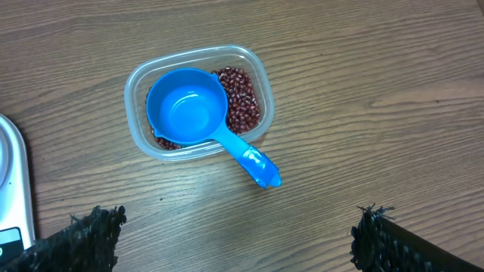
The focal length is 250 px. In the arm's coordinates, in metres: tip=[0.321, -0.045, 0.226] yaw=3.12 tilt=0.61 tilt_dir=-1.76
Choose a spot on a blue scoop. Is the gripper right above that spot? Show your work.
Blue scoop: at (187, 108)
Going straight down, the gripper lands at: (220, 192)
Error right in the image ≈ -0.043 m
Error up in the image ≈ 0.104 m
Image right, in the arm's axes = (cos(yaw), sin(yaw)) = (cos(3.12), sin(3.12)) = (-1.000, 0.022)
Image up, in the arm's axes = (-sin(yaw), cos(yaw)) = (-0.022, -1.000)
Move = error right * image right + error up * image up = -0.043 * (-1.000, 0.022) + 0.104 * (-0.022, -1.000) = (0.041, -0.105) m
Target = tip + move = (0.321, -0.045) + (0.041, -0.105) = (0.362, -0.150) m
Length of the move = sqrt(0.041^2 + (-0.105)^2) = 0.113 m
Lined up (within 0.02 m)? 0.113 >= 0.02, so no
